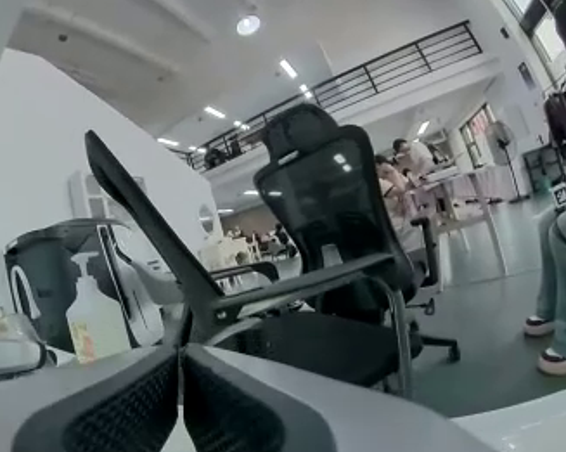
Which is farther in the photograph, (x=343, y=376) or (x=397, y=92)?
(x=397, y=92)

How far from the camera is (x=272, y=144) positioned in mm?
986

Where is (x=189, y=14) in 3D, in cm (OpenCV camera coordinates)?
(-170.4, -476.7, 467.2)

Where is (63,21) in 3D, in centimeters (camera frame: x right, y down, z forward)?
(-394.2, -424.9, 314.0)

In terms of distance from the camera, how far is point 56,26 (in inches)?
122.93

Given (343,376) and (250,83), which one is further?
(250,83)

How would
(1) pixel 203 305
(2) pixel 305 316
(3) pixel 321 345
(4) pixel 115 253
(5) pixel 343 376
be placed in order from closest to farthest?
(1) pixel 203 305 < (5) pixel 343 376 < (3) pixel 321 345 < (2) pixel 305 316 < (4) pixel 115 253

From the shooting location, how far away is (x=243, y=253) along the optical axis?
14.086ft

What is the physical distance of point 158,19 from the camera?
445.6cm

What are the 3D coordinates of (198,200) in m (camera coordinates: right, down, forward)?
(-1.426, -0.454, 4.330)

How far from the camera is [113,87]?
527.4cm

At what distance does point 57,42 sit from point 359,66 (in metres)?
6.409

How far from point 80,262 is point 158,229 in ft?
0.514

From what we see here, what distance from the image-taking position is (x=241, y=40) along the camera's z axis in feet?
19.039

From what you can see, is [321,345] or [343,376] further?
[321,345]

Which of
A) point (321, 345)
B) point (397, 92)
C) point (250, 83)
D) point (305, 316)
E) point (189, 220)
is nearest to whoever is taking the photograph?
point (321, 345)

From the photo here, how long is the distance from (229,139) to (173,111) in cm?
197.8

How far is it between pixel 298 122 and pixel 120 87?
6875 millimetres

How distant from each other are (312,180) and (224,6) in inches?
245.61

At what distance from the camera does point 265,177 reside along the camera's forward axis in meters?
1.042

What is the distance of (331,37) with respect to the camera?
5487 mm

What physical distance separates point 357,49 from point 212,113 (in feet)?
13.989

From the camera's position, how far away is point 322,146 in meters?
0.895
